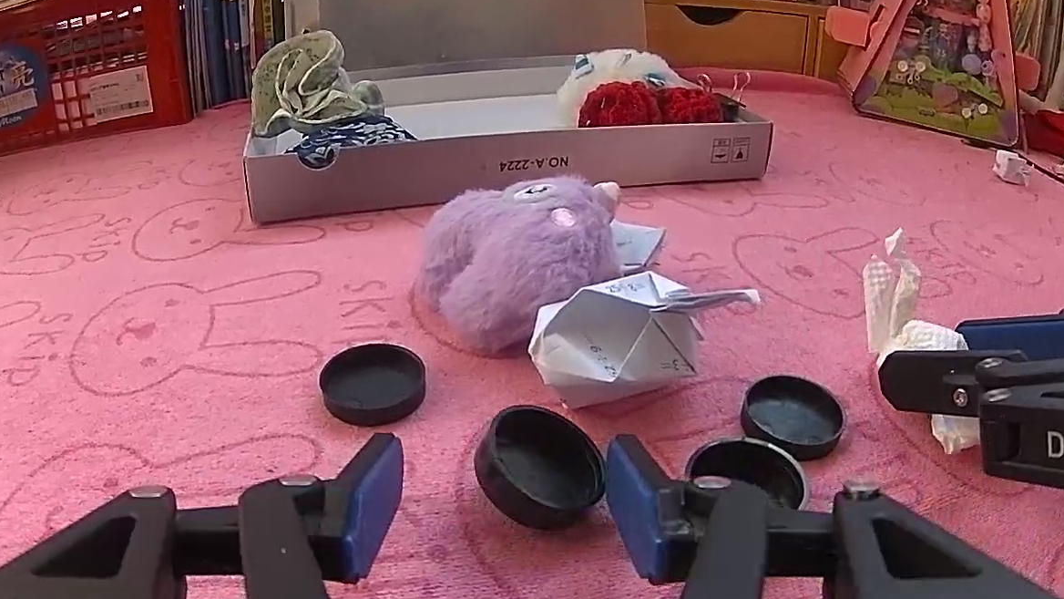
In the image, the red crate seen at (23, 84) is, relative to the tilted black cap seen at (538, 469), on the left.
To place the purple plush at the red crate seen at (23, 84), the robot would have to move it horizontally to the left in the image.
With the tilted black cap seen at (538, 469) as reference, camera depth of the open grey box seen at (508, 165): farther.
